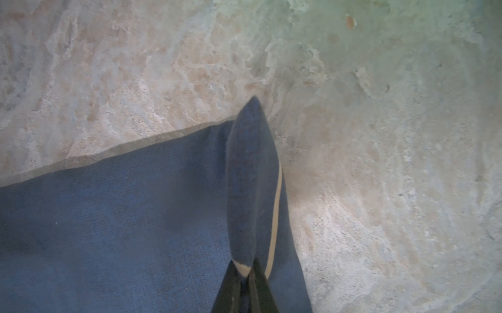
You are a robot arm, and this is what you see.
Prompt: Looking at this frame, should the TCP go left to align with the cloth at <123, 234>? (Y/N)
Response: Y

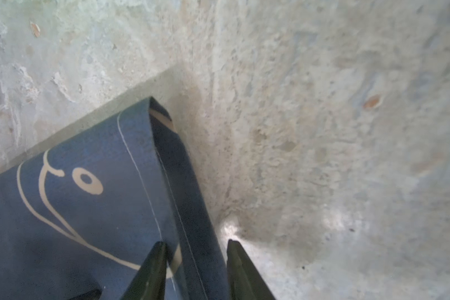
Prompt: Looking at this frame, should the TCP go left to align with the cloth at <56, 231>? (Y/N)
Response: Y

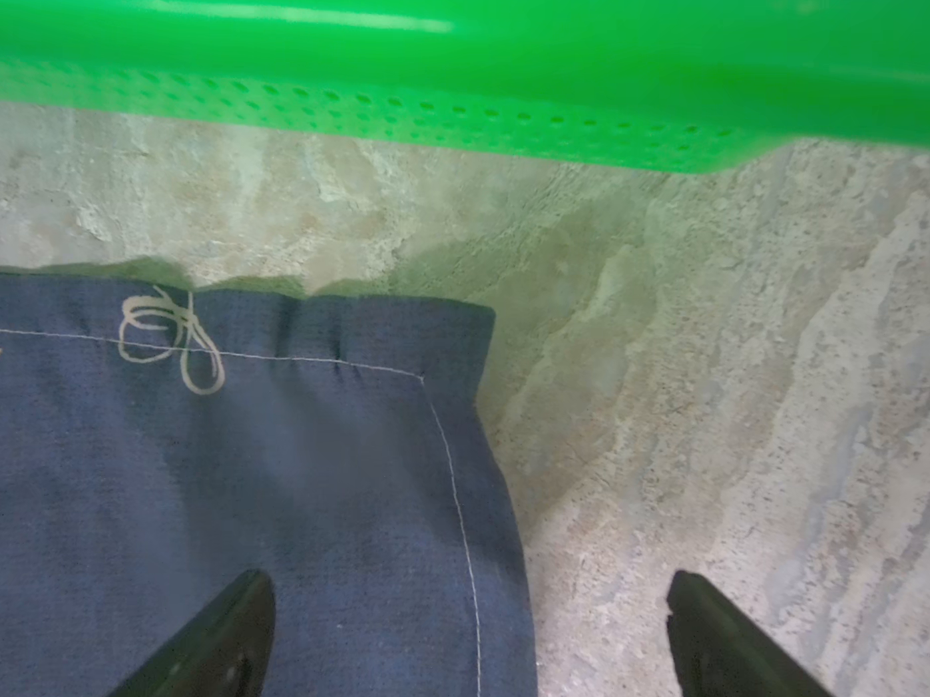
Prompt: Looking at this frame, should the TCP go left to align with the cloth at <109, 443>? (Y/N)
Response: Y

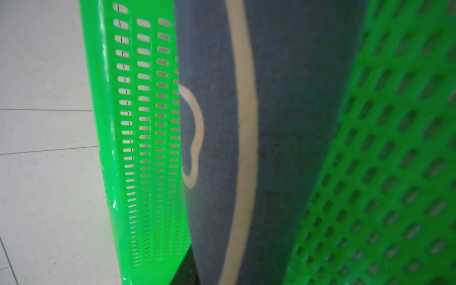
Prompt: Looking at this frame, should the TCP go left to align with the green basket at <129, 29>? (Y/N)
Response: Y

